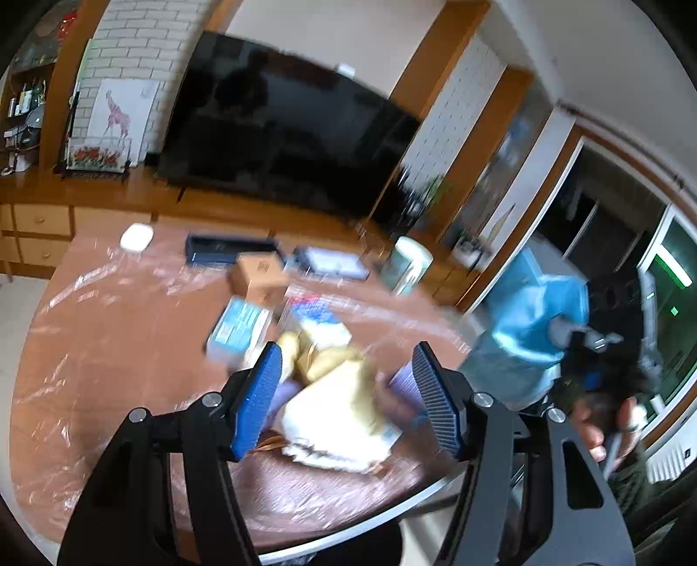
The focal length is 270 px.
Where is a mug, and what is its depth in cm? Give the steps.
Position in the image: (410, 260)
Edge pixels: (388, 256), (420, 278)
Size in the image = √((420 − 388)² + (278 − 256)²) = 39 px
Actual size ≈ 7.7 cm
Distance from the camera = focal length × actual size / size in the image = 270 × 7.7 / 39 = 53.3 cm
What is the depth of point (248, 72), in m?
0.82
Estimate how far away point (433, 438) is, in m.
0.29
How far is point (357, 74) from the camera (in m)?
1.27
